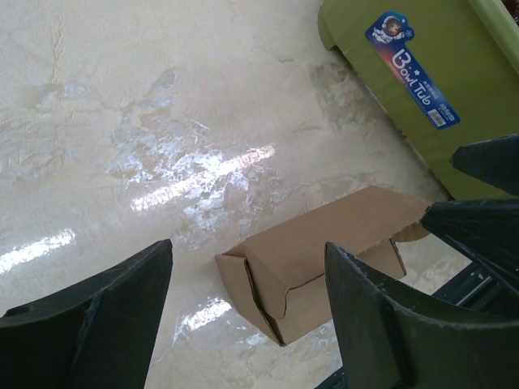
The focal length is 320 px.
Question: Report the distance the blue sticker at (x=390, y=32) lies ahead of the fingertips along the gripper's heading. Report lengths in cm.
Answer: Approx. 20.9 centimeters.

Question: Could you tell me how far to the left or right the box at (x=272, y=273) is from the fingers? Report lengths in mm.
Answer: Right: 12 millimeters.

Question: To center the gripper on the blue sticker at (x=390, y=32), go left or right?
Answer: Right.

